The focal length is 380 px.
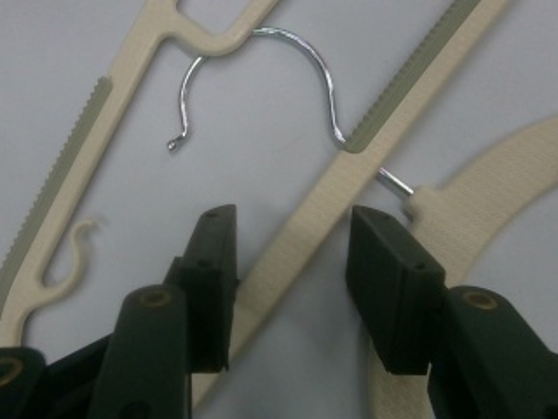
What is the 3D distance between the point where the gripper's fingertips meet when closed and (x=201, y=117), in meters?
0.044

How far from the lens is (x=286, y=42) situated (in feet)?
0.388

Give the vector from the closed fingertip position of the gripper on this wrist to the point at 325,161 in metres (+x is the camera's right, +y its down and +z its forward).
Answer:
(0.011, -0.021, 0.000)

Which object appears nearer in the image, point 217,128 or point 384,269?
point 384,269

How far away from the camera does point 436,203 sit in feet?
0.355

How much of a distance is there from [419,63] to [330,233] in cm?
5.7

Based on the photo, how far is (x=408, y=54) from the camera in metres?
0.116

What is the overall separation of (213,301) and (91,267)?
0.066 metres

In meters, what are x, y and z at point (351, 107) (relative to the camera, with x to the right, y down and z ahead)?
(0.021, -0.031, 0.115)

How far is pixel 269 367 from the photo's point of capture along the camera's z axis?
106mm

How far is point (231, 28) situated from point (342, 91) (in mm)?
41

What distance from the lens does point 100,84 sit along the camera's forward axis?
0.119m

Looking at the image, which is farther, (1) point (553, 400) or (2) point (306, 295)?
(2) point (306, 295)

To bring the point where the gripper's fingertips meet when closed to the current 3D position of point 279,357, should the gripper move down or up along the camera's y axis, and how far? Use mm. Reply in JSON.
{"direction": "down", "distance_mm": 35}

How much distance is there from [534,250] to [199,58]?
0.369ft

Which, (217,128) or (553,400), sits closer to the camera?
(553,400)

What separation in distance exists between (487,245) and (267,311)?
6.4 centimetres

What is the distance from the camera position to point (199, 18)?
0.121 m

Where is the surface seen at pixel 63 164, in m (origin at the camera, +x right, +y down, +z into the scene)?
(-0.069, -0.014, 0.117)

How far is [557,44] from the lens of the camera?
0.114m

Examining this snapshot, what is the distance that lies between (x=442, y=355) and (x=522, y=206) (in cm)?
6.0

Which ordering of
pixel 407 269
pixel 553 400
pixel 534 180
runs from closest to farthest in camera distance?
pixel 553 400
pixel 407 269
pixel 534 180

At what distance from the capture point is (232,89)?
11.7 cm

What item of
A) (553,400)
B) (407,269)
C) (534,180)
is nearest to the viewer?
(553,400)

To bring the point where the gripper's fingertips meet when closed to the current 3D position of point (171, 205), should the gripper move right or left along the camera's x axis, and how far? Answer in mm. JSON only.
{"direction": "left", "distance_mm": 35}

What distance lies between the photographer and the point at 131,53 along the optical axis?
0.120m

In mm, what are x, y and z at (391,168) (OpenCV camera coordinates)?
(32, -12, 112)
